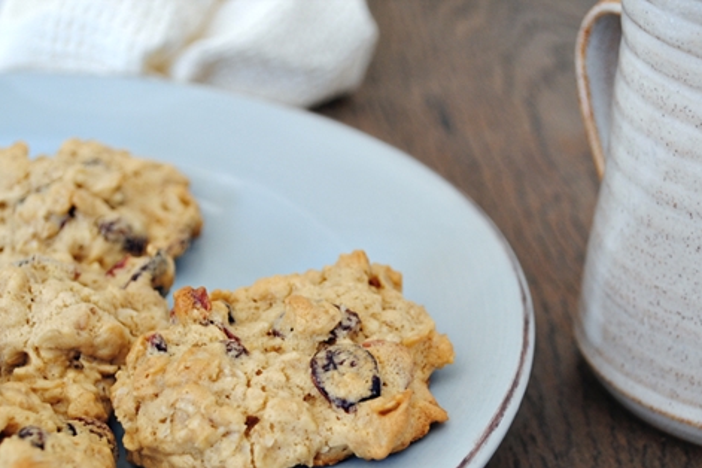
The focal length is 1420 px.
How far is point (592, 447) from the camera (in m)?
0.326
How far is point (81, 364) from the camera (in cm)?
30.0
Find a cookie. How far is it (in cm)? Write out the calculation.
Position in the image: (282, 377)
Endpoints: (118, 419), (443, 336)
Apparent size = √((443 - 118)² + (419 - 336)²) = 335 px
True size ≈ 6.7 cm
Distance from the camera = focal length × true size / apparent size = 1420 × 6.7 / 335 = 28.4 cm
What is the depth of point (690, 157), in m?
0.287
